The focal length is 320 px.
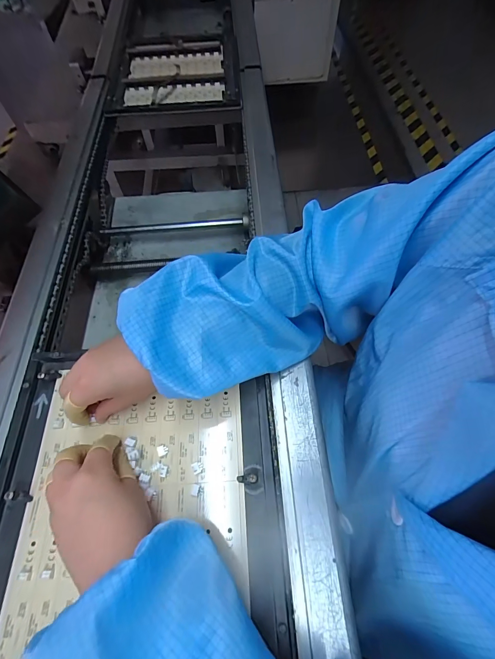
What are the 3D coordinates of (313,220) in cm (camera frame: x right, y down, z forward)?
(6.7, -11.1, 32.8)

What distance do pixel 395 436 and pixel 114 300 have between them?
0.475 metres

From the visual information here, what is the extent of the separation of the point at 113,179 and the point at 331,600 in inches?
44.20

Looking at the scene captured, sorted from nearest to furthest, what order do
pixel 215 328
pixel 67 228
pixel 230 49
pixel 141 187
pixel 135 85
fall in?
1. pixel 215 328
2. pixel 67 228
3. pixel 135 85
4. pixel 230 49
5. pixel 141 187

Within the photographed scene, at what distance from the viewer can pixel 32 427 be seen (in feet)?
1.136

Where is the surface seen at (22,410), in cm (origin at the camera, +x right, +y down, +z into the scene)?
(-24.4, 8.7, 34.9)

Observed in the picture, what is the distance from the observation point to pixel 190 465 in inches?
12.70

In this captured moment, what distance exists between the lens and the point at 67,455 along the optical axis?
28.1 cm

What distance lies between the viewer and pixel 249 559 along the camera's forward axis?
11.16 inches

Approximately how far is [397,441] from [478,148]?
8.65 inches

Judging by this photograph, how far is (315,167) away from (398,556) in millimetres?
1663

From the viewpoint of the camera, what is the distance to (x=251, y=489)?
311 mm

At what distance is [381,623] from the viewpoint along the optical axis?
29.1cm

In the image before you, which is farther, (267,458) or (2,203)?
(2,203)

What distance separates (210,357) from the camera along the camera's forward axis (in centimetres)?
30.8

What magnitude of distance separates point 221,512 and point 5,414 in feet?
0.818

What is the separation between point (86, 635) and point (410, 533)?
19.7cm

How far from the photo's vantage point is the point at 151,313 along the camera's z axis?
29.1 cm

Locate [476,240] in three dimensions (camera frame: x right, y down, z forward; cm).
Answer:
(15.6, -6.1, 21.9)

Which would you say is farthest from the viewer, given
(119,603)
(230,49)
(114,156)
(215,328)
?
(114,156)

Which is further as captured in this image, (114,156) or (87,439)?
(114,156)

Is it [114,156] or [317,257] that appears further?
[114,156]

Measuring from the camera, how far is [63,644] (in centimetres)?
17.2
